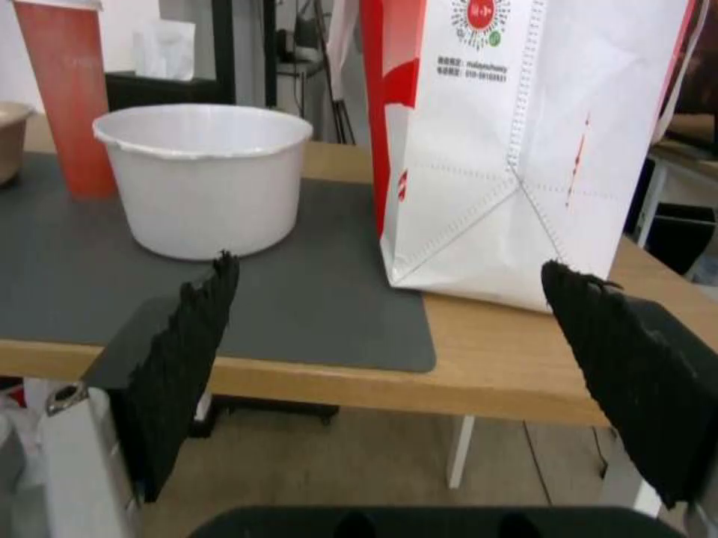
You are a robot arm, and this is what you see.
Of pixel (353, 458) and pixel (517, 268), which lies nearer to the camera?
Should be pixel (517, 268).

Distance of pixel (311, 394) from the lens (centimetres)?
Somewhere near 28.8 centimeters.

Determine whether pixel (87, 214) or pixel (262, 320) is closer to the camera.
It looks like pixel (262, 320) is nearer.

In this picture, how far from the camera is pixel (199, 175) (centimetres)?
It's about 33.3 centimeters away.

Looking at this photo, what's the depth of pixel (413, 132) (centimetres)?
It's about 32.4 centimeters away.

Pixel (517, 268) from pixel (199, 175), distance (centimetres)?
Straight line: 30.4 centimeters.

